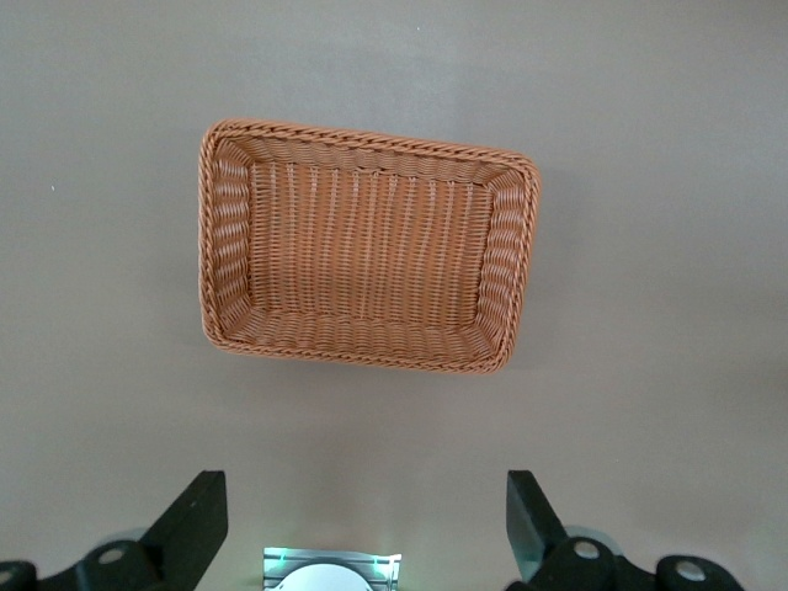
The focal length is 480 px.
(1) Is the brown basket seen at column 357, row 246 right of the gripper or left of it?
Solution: left
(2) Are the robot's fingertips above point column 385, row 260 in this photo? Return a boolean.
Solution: false
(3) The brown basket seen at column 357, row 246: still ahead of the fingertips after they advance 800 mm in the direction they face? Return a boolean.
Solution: false
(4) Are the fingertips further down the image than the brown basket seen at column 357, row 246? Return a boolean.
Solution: true
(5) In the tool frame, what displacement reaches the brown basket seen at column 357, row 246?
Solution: left 37 mm / up 90 mm / forward 399 mm
